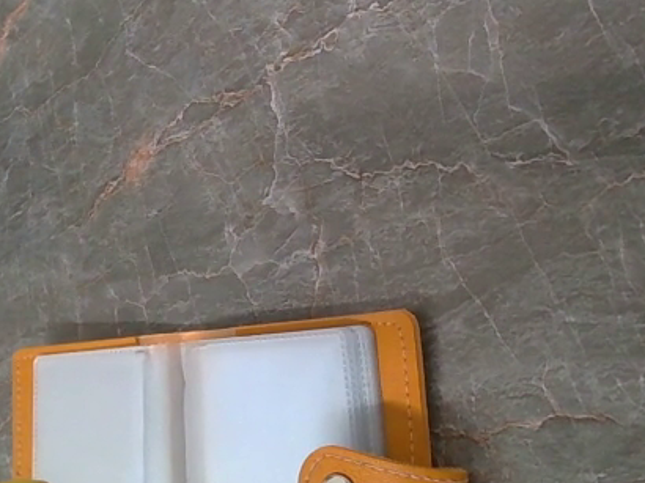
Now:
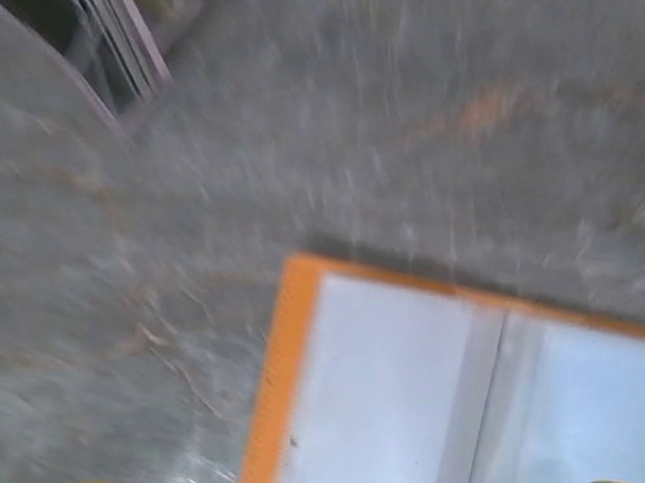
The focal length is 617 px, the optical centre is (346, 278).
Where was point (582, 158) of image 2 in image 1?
[213, 166]
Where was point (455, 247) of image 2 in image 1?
[143, 290]
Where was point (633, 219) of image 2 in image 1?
[262, 204]
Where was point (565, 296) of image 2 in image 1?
[229, 302]
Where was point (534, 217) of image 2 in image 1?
[191, 237]
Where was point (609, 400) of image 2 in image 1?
[261, 394]
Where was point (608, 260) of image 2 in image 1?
[252, 253]
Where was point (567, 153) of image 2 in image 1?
[201, 167]
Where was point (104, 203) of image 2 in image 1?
out of view
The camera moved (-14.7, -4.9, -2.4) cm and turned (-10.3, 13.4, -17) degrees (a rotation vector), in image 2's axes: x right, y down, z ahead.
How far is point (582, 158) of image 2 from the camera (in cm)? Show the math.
Match in image 1: (213, 166)
Lens distortion: small
Corrected for the turn = (213, 166) rotated by (10.3, -13.4, 17) degrees = (103, -30)
Disparity in x = 103 - 582 = -479 px
Pixels from centre = 103 - 346 = -243 px
Depth = (focal length * move right - pixels from centre * move ahead) / disparity = (617 * (-14.7) - (-243) * (-2.4)) / (-479) = (-9069.9 - 583.2) / (-479) = -9653.1 / (-479) = 20.2 cm
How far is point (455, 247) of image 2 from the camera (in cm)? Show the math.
Match in image 1: (143, 290)
Lens distortion: small
Corrected for the turn = (143, 290) rotated by (10.3, -13.4, 17) degrees = (-15, 82)
Disparity in x = -15 - 455 = -470 px
Pixels from centre = -15 - 346 = -361 px
Depth = (focal length * move right - pixels from centre * move ahead) / disparity = (617 * (-14.7) - (-361) * (-2.4)) / (-470) = (-9069.9 - 866.4) / (-470) = -9936.3 / (-470) = 21.1 cm
